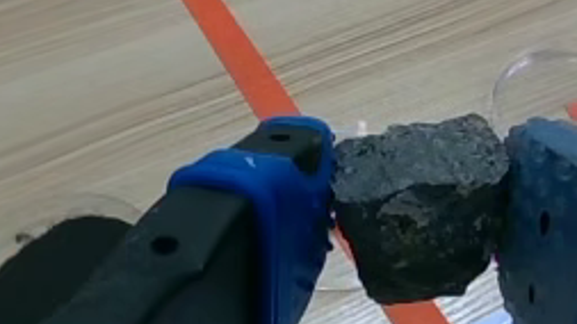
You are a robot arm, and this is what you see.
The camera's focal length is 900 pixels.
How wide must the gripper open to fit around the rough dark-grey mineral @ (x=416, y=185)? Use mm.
24 millimeters.
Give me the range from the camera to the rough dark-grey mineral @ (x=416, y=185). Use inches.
5.1 inches.
